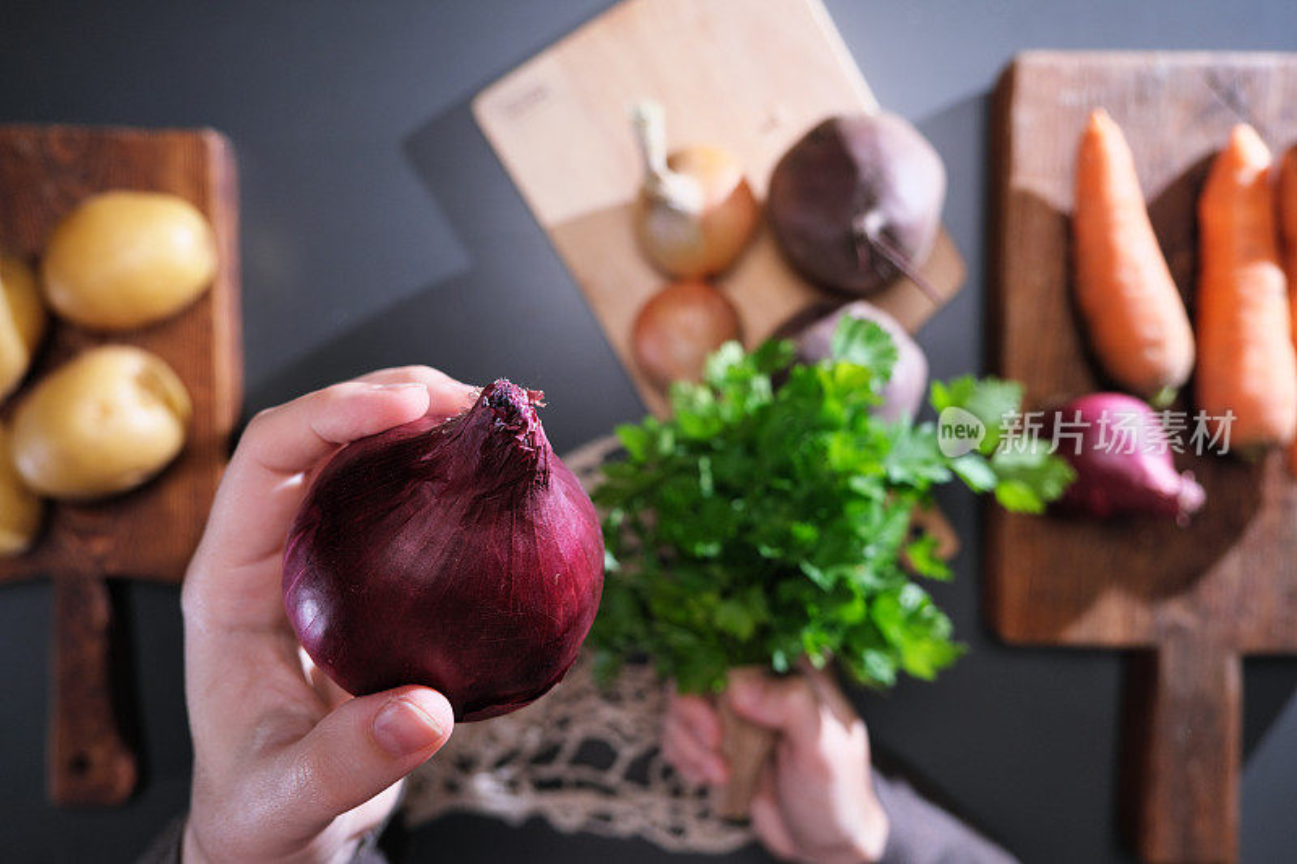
checking depth order, the parsley bunch at (x=791, y=517) or the small purple onion at (x=1121, y=459) nearer the camera?
the parsley bunch

checking depth order, the spot at (x=440, y=529) or the yellow onion at (x=689, y=203) nearer the camera?
the spot at (x=440, y=529)

checking depth order, the spot at (x=60, y=273) or the spot at (x=282, y=453) nearer the camera?
the spot at (x=282, y=453)

checking depth order, the carrot at (x=1124, y=271) or the spot at (x=837, y=422) nearer the camera?
the spot at (x=837, y=422)

Estimate depth: the yellow potato at (x=99, y=423). Give it in mm.
about 561 mm

